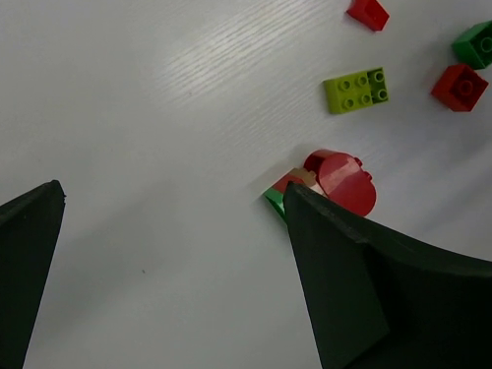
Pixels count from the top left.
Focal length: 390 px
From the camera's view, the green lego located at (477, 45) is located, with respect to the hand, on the right.
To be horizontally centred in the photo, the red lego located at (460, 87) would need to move left.
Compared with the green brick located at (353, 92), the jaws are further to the left in the image.
